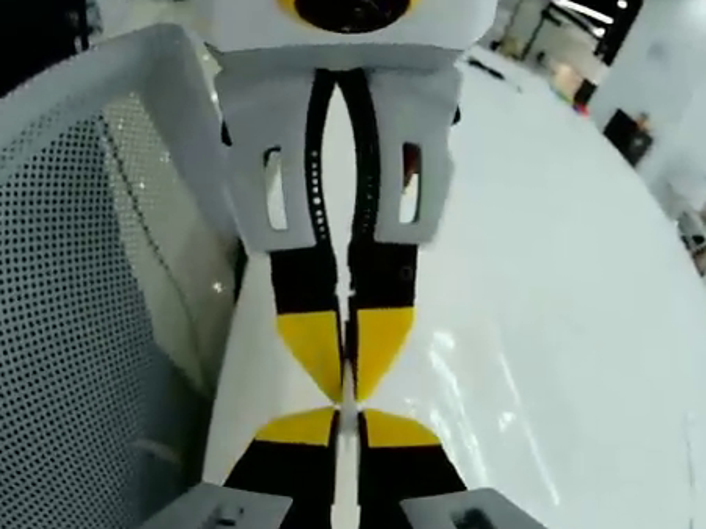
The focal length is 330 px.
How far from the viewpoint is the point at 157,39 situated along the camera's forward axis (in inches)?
5.38

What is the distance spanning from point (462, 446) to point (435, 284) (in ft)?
0.43

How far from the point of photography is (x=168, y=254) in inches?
7.02

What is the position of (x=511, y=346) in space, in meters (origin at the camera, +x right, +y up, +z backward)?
(0.132, -0.070, -0.250)

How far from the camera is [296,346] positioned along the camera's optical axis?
11.9 cm

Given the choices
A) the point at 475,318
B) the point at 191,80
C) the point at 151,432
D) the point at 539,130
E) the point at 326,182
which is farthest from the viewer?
the point at 539,130

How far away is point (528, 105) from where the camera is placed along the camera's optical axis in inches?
30.82

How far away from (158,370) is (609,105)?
3.00 meters

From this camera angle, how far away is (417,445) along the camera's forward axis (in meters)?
0.08

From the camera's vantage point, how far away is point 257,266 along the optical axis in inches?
9.04

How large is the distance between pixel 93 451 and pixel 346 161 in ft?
1.07

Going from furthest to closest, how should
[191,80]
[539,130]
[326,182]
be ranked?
[539,130], [326,182], [191,80]

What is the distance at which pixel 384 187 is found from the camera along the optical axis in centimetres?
10.7

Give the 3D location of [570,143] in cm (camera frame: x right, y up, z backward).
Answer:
(58.7, 31.5, -70.7)

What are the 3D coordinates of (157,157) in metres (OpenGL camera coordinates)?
(-0.116, 0.062, -0.164)

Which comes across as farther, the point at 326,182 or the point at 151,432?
the point at 326,182

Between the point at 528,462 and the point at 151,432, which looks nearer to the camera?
the point at 151,432

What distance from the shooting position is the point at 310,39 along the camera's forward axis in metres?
0.07

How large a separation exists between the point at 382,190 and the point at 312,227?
0.087 feet

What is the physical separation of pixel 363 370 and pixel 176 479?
0.14 m

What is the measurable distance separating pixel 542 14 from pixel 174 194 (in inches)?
216.86

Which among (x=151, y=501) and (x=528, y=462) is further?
(x=528, y=462)

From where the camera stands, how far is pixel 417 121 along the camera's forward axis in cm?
10.2
